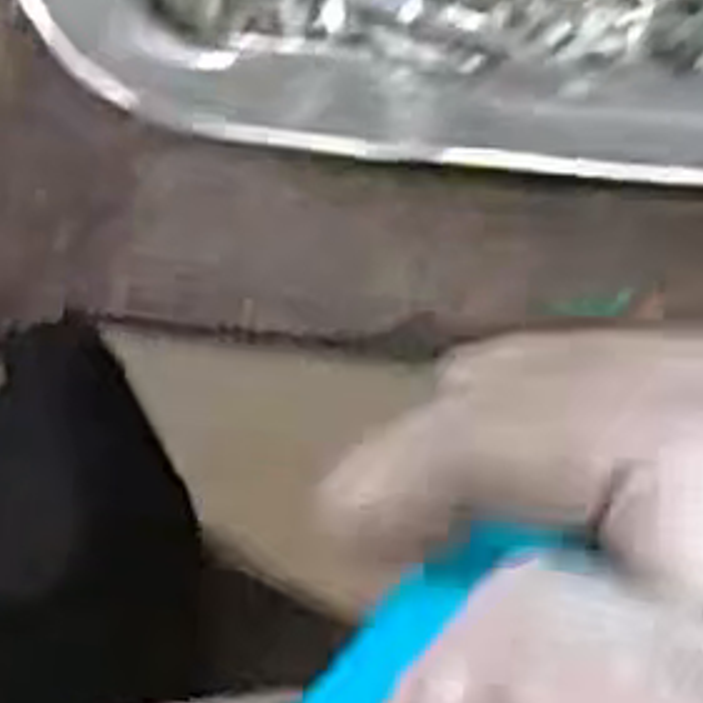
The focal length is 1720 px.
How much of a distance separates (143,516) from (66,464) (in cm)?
2.3

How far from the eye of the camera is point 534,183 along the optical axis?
0.279 m

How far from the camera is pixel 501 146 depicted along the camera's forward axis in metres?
0.275

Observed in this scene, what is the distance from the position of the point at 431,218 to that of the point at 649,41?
0.045 metres

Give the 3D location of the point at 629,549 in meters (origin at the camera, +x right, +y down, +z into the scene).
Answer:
(0.034, 0.025, 0.219)

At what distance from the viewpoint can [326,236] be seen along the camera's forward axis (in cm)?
27.7

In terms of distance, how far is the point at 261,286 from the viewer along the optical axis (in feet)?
0.911

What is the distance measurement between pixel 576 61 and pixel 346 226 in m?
0.045

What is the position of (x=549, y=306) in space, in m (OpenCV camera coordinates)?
(0.032, -0.007, 0.283)

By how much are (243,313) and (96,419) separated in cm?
10.3

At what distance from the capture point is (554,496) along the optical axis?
222 millimetres

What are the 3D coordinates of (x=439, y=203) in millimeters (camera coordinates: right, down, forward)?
(14, -23, 278)

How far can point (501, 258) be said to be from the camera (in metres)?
0.282

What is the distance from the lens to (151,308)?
0.275 m

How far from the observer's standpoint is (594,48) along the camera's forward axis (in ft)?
0.924

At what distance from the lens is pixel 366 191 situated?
0.904 feet
